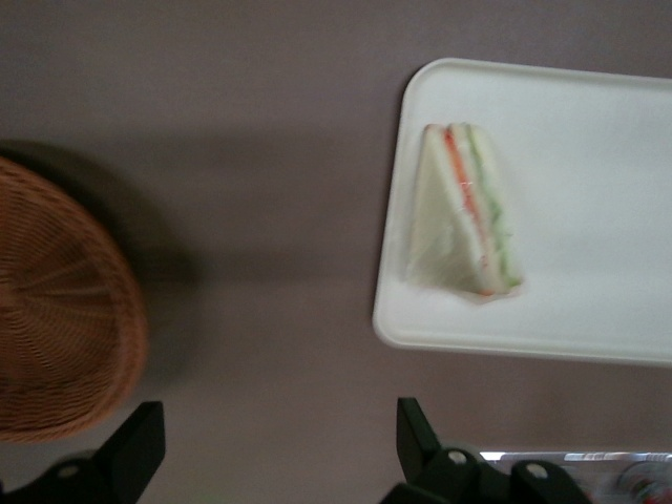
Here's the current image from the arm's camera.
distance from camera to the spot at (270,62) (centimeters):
33.0
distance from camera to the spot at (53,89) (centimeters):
33.5
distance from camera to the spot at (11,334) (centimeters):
40.4
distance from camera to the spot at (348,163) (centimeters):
36.0
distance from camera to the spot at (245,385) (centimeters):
44.7
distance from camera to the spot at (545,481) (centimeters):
9.6
